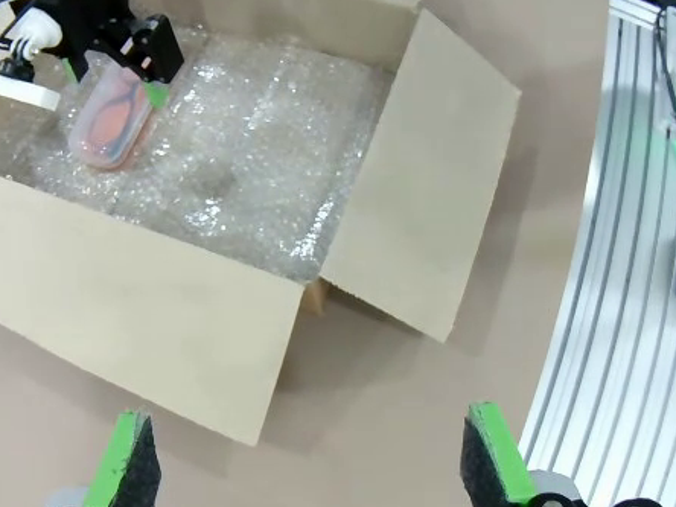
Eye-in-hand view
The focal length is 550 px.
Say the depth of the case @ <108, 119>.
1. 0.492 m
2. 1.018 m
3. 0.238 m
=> 1.
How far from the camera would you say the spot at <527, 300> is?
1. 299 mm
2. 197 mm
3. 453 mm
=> 3.
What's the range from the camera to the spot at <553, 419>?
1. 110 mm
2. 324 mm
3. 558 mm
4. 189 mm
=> 3.
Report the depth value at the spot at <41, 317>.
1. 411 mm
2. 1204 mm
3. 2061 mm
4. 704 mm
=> 1.
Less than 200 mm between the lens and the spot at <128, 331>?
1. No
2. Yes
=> 1.
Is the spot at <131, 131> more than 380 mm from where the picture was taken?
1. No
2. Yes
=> 2.
